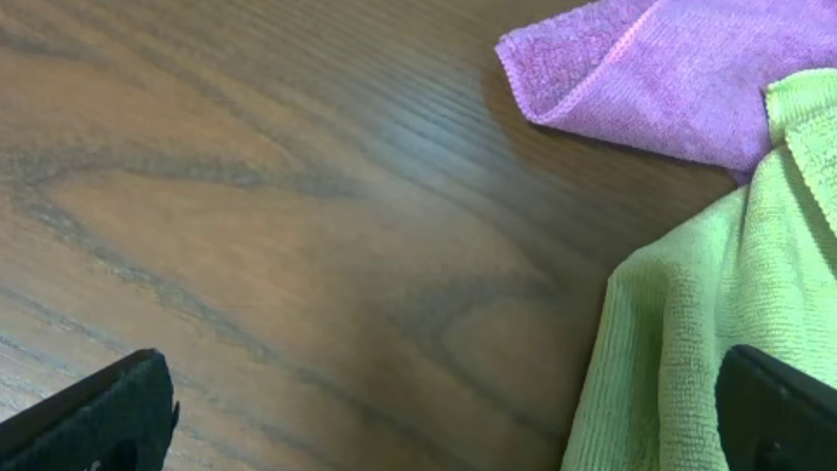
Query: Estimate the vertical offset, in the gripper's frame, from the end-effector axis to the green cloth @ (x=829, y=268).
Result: 3.6 cm down.
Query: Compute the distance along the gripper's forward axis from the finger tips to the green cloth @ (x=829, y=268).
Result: 9.4 cm.
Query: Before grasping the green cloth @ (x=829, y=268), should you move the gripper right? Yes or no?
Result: Yes.
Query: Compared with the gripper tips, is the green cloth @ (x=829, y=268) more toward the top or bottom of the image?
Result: Top.
